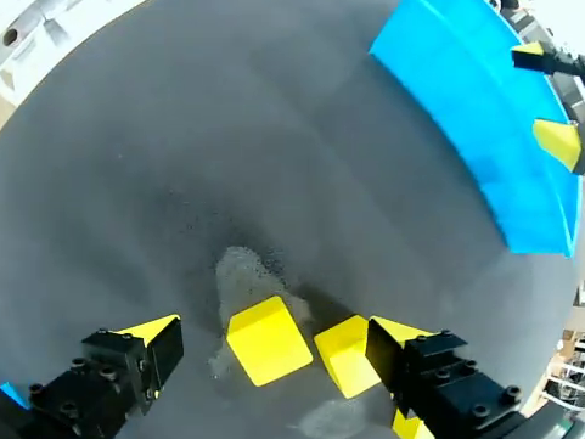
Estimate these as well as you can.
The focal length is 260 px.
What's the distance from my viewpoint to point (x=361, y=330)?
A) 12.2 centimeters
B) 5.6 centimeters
A
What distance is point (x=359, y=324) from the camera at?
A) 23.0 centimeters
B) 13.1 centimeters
B
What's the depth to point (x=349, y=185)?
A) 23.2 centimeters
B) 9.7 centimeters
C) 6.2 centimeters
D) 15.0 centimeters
D
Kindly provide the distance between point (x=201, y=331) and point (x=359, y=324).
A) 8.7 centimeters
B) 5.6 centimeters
A
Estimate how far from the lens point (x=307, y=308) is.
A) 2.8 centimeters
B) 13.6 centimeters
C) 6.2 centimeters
B
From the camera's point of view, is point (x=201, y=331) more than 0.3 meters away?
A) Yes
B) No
B
